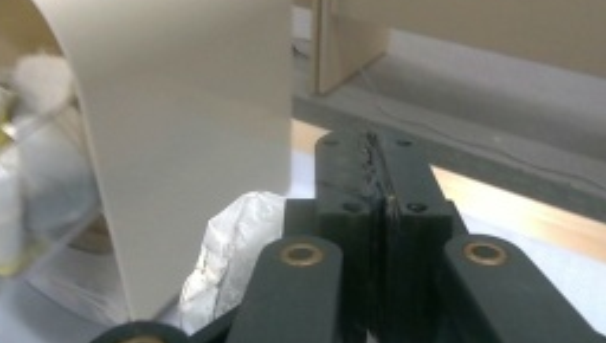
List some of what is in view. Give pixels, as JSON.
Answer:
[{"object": "small white wrapped packet", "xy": [230, 247]}]

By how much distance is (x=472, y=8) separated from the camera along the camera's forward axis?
1.442m

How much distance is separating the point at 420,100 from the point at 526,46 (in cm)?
54.7

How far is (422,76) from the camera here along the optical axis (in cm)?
208.9

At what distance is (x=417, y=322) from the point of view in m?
0.084

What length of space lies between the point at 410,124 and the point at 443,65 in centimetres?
54.1

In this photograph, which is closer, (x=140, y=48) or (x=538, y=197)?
(x=140, y=48)

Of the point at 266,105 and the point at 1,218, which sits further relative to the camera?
the point at 266,105

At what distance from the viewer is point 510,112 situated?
6.156ft

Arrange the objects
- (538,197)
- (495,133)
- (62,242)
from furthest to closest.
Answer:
(495,133) → (538,197) → (62,242)

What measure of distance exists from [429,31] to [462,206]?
123.7 centimetres

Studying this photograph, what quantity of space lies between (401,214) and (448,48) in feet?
7.905

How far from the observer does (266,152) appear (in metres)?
0.340

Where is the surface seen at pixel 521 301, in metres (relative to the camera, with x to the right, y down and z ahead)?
(0.026, 0.015, 0.062)

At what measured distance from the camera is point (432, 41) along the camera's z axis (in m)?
2.388

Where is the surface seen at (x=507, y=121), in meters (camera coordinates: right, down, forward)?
(0.733, -0.179, 1.815)

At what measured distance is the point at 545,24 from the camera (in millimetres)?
1369

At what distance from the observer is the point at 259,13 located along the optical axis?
11.07 inches
